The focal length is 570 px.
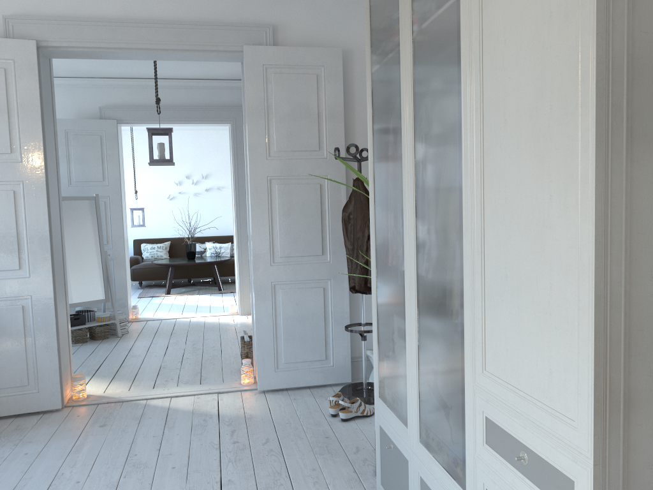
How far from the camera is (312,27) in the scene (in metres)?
3.89

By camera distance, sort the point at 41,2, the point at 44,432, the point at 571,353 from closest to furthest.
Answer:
the point at 571,353, the point at 44,432, the point at 41,2

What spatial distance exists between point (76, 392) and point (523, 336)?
3.42 metres

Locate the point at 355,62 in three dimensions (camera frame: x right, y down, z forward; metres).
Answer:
(0.20, -1.35, 3.96)

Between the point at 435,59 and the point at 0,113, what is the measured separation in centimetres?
289

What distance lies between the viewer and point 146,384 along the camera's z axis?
4.21m

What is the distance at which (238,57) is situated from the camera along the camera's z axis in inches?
153

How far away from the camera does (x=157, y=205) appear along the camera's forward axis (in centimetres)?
1048

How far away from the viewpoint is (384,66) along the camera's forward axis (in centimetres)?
470

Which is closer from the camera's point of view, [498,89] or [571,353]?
[571,353]

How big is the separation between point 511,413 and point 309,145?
2.84m

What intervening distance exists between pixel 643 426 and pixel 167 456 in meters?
2.48

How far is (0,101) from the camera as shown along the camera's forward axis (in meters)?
3.44

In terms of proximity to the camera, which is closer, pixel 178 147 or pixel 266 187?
pixel 266 187

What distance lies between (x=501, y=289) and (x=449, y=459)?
2342 mm

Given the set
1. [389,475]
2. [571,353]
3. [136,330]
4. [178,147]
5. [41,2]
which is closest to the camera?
[571,353]

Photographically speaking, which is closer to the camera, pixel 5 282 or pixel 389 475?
pixel 389 475

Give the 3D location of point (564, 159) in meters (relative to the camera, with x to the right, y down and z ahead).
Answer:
(0.45, -0.18, 1.07)

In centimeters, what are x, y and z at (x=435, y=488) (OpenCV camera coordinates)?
(34, 74, 179)

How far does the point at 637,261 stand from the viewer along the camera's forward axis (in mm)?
1011

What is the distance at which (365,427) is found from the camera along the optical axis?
10.7 feet

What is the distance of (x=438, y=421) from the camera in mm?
3577
